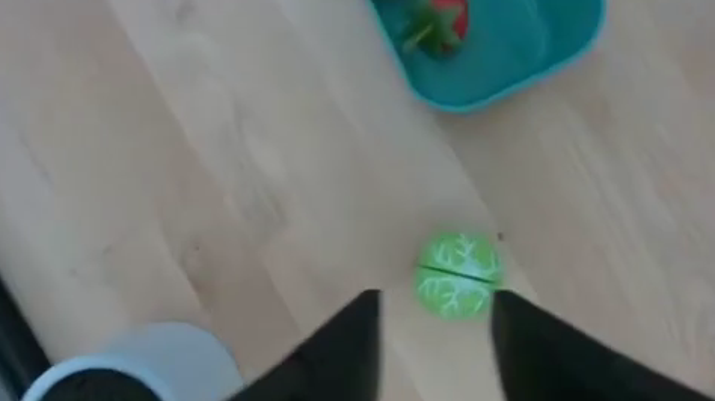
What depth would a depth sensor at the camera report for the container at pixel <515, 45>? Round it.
29 cm
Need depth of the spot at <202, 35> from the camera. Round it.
33 cm
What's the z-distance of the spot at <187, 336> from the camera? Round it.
30 cm
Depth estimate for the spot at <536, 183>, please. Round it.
29 cm
